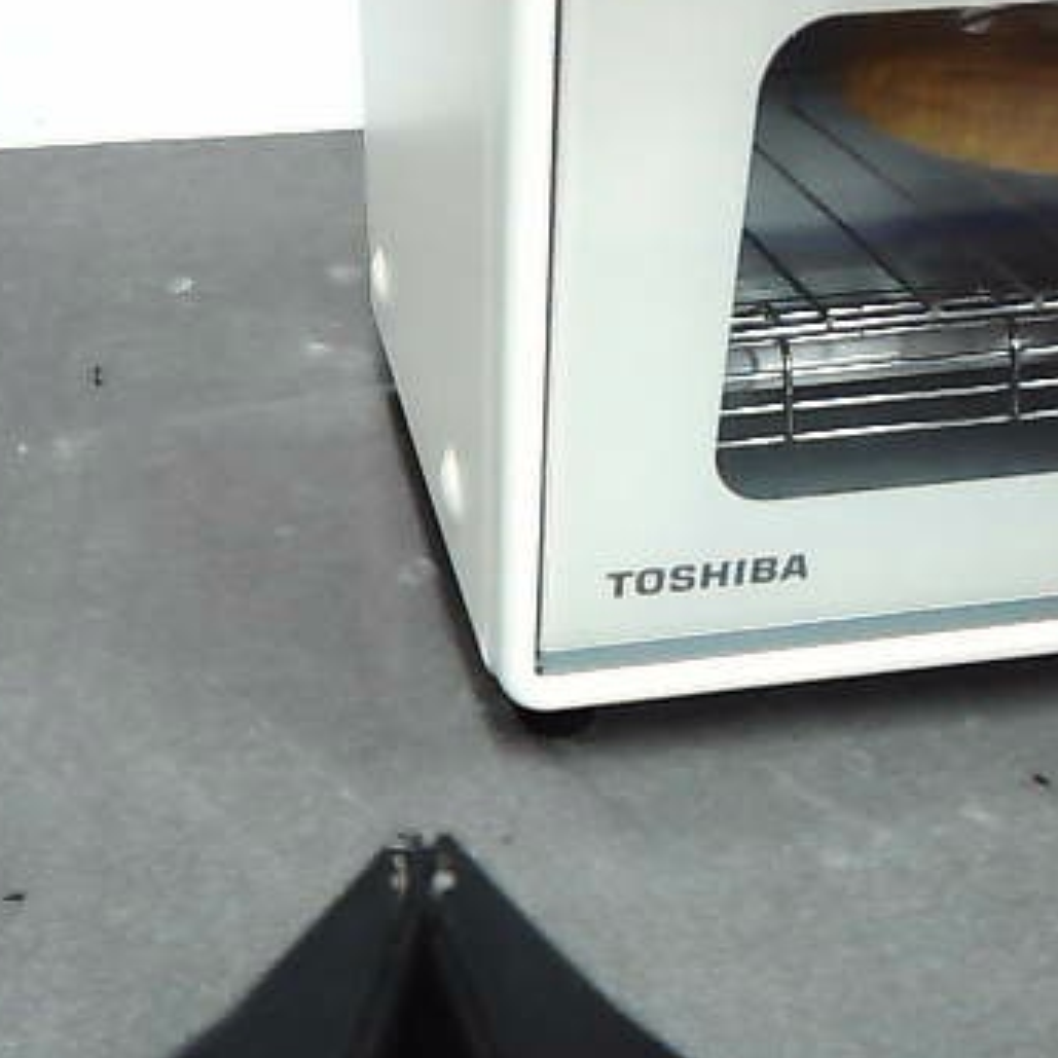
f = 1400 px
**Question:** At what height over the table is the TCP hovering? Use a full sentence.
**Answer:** The fingertips are 112 millimeters off the table.

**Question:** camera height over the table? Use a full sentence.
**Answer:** The lens's height over the table is 207 millimeters.

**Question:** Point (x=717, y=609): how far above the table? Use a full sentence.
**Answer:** Measured up from the table, point (x=717, y=609) is at 43 millimeters.

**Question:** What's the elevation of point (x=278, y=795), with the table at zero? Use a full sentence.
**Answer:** Point (x=278, y=795) is 0 millimeters above the table.

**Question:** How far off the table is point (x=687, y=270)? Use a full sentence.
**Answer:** Point (x=687, y=270) is 114 millimeters above the table.

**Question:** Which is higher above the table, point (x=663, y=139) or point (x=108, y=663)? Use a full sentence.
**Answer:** Of point (x=663, y=139) and point (x=108, y=663), point (x=663, y=139) is higher.

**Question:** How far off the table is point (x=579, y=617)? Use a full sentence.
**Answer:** Relative to the table, the height of point (x=579, y=617) is 44 millimeters.

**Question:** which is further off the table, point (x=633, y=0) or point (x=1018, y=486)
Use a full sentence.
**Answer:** The one that's higher is point (x=633, y=0).

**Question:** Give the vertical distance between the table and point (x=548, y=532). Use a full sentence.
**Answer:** Relative to the table, the height of point (x=548, y=532) is 64 millimeters.

